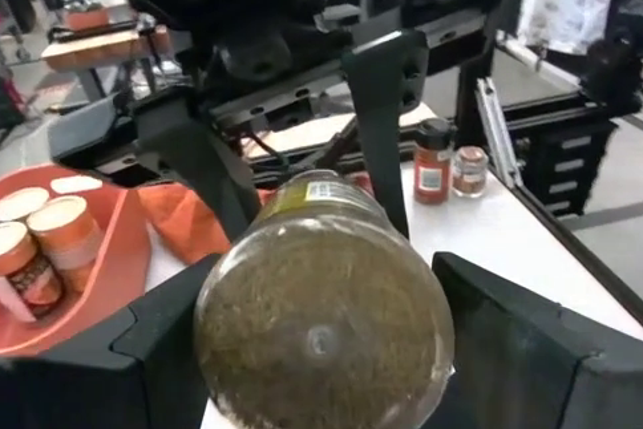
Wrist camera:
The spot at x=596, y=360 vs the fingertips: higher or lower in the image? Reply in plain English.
The spot at x=596, y=360 is lower in the image.
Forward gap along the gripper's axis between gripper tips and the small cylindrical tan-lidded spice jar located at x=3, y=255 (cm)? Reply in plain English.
Something like 27.6 centimetres.
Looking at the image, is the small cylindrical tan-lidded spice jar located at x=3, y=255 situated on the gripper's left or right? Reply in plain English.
Looks like left.
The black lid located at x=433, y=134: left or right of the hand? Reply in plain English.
Pretty sure it's right.
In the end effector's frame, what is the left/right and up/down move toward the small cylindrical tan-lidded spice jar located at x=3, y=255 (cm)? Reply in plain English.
You'd move 29.8 centimetres to the left and 13.9 centimetres down.
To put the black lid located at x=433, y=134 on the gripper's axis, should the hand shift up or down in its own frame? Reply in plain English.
For pointing at the black lid located at x=433, y=134, the required vertical shift in the end effector's frame is down.
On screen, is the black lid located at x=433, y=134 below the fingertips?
No.
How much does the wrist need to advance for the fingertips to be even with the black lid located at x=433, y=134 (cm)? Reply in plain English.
About 41.3 centimetres, forward only.
